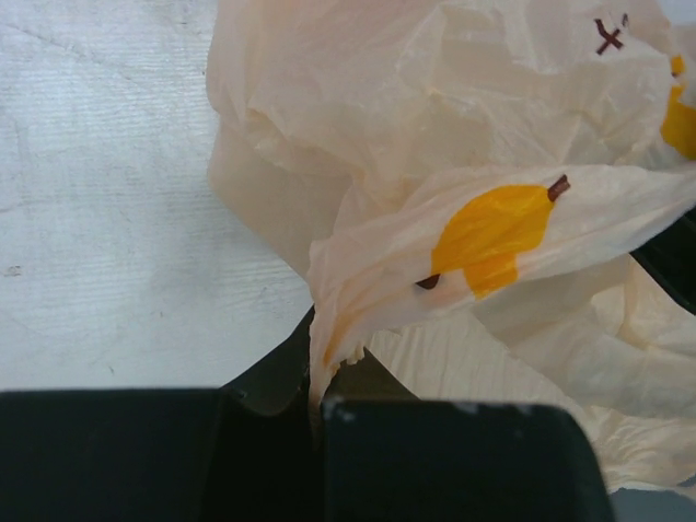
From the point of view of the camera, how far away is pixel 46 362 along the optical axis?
25.9 cm

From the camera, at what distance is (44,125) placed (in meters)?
0.23

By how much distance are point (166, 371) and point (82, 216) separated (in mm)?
110

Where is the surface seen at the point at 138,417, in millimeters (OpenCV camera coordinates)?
(-16, 12, 33)

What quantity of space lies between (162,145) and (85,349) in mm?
135

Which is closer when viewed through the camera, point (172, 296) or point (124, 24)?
point (124, 24)

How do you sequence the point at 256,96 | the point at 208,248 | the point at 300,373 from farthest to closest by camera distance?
the point at 208,248
the point at 256,96
the point at 300,373

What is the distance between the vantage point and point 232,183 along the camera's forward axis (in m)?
0.26

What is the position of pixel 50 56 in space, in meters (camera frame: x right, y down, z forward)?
(-0.156, -0.108, 0.224)

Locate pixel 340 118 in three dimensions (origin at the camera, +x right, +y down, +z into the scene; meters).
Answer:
(-0.004, -0.069, 0.211)

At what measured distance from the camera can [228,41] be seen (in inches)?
9.28

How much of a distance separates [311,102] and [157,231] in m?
0.12

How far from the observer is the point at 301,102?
21.6 centimetres

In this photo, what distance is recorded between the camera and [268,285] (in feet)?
0.94

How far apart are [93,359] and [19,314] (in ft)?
0.16

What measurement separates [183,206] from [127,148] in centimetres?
4.4

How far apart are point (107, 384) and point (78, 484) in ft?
0.93

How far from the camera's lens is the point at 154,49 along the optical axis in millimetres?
236

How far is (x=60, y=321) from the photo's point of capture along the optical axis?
0.839 ft

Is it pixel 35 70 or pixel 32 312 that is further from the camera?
pixel 32 312

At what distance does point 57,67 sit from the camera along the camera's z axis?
22.5 cm

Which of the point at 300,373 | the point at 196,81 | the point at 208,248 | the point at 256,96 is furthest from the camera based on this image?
the point at 208,248

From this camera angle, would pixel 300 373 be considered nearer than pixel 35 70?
Yes
